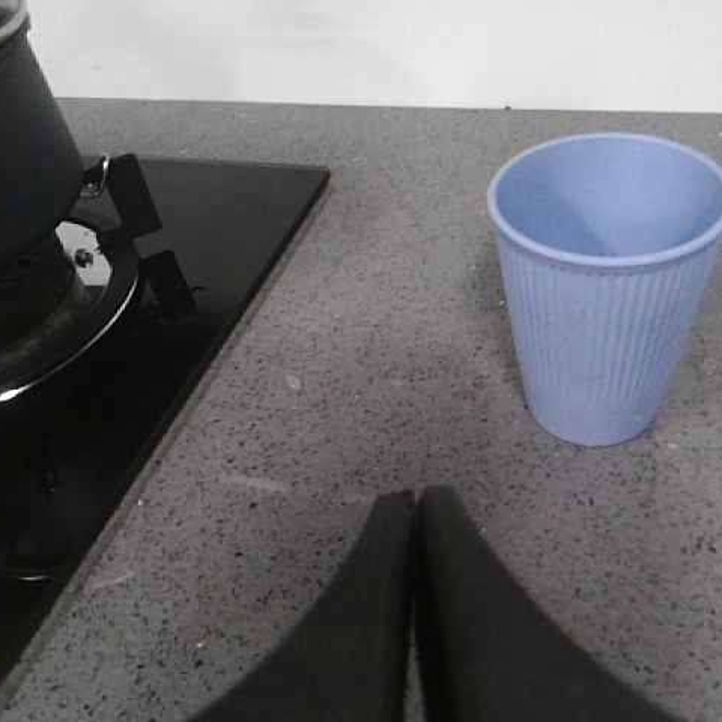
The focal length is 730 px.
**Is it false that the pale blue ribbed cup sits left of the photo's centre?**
yes

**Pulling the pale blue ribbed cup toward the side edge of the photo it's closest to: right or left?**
right

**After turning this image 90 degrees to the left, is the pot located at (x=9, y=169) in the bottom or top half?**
bottom

